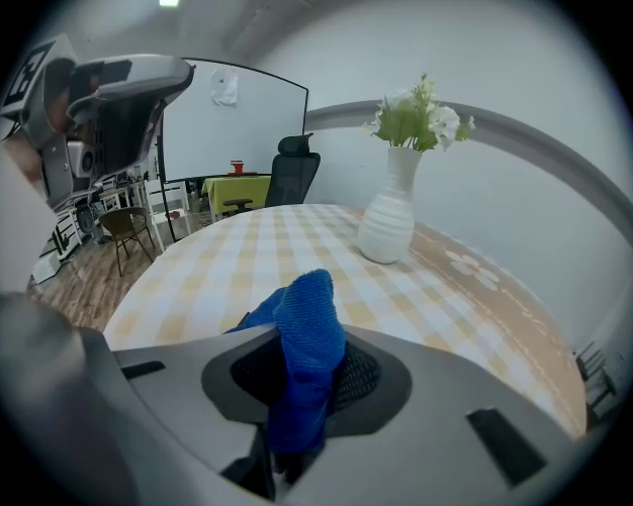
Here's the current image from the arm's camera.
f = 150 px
Q: Distance of the blue cloth at <308, 324> from the lens?
1. 12 centimetres
2. 7 centimetres
3. 4 centimetres
4. 2 centimetres
A: 2
Q: Distance of pixel <441, 260> from the lens?
1. 32 centimetres
2. 52 centimetres
A: 1
Q: Distance of pixel <234, 196> from the lens?
1. 155 centimetres
2. 250 centimetres
A: 1
Q: Distance of pixel <361, 157> from the lens?
1. 181 centimetres
2. 114 centimetres
3. 72 centimetres
4. 45 centimetres
A: 2
Q: Distance of pixel <337, 186> from the lens?
1. 141 centimetres
2. 236 centimetres
3. 84 centimetres
A: 1
Q: Distance of pixel <298, 115> from the lens?
1. 66 centimetres
2. 111 centimetres
A: 2
Q: Judging from the image, how far is the blue cloth at <308, 324> from pixel <295, 107>?
1. 168 centimetres
2. 87 centimetres
3. 324 centimetres
4. 625 centimetres
A: 1
Q: Depth estimate for pixel <295, 107>, please.
1. 52 centimetres
2. 105 centimetres
A: 2
